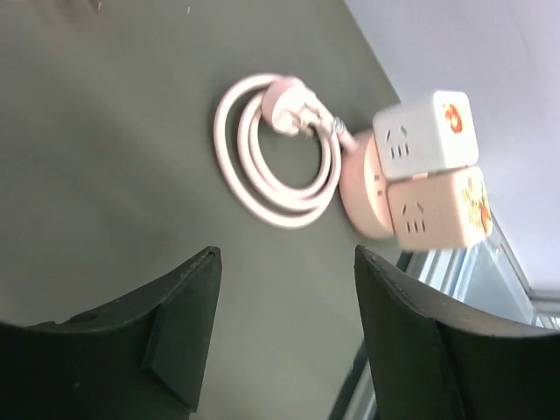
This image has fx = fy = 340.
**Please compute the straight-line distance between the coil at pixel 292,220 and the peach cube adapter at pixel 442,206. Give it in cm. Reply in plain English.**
A straight line from the coil to the peach cube adapter at pixel 442,206 would be 11.0cm long.

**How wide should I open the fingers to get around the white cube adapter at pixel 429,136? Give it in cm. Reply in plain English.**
For the white cube adapter at pixel 429,136, the width is 7.5cm.

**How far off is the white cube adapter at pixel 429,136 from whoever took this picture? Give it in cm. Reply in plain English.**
Measured from the camera, the white cube adapter at pixel 429,136 is 24.7cm away.

